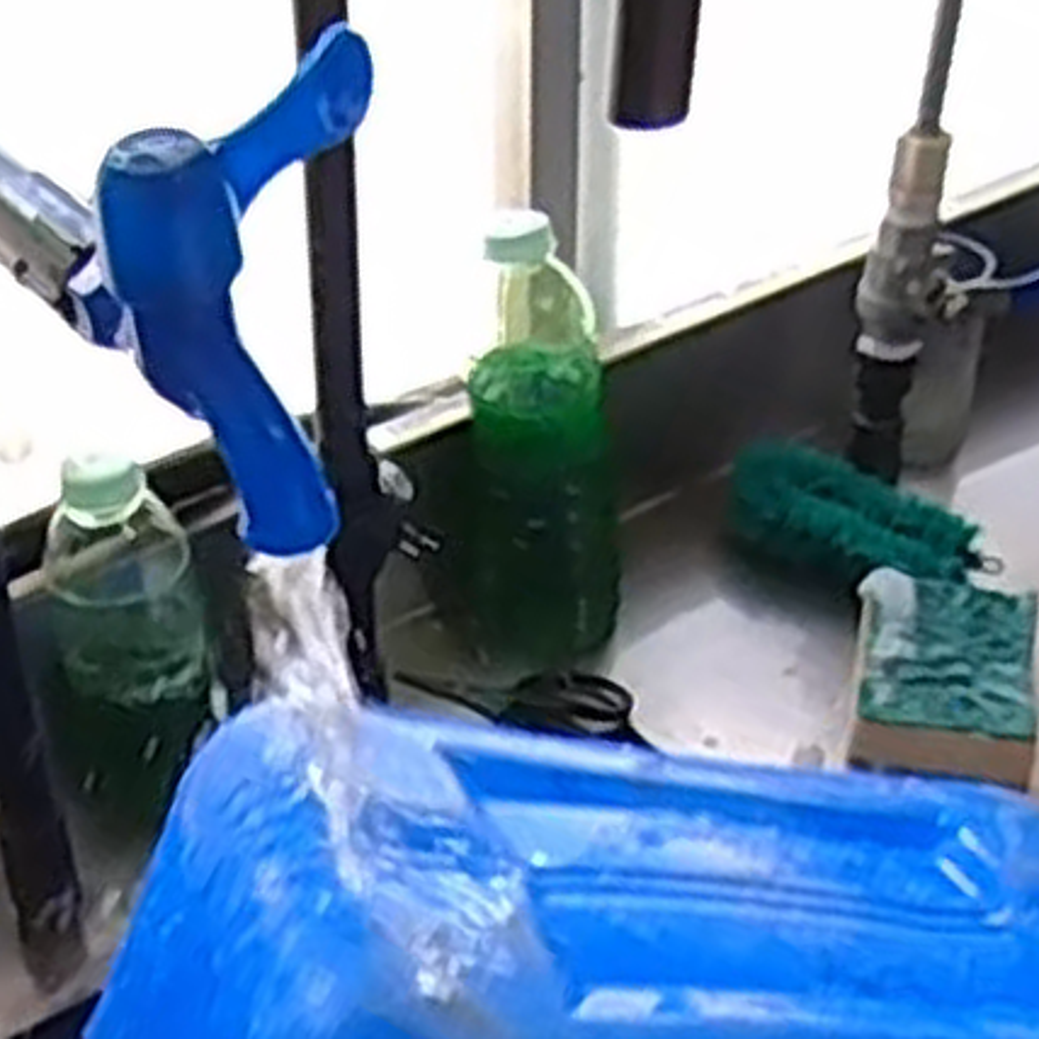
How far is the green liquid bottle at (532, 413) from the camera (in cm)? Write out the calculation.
Edge pixels: (537, 210), (537, 670)
Real span parallel to the image plane ≈ 21.3 cm
Span in the image = 670 - 210 = 460 px
Focal length ≈ 1710 px
Depth = focal length * real span / span in the image = 1710 * 21.3 / 460 = 79.2 cm
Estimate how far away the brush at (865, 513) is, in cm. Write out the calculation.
Edge pixels: (730, 476), (983, 566)
Real span parallel to the image plane ≈ 13.2 cm
Span in the image = sqrt((983 - 730)^2 + (566 - 476)^2) = 269 px
Depth = focal length * real span / span in the image = 1710 * 13.2 / 269 = 83.9 cm
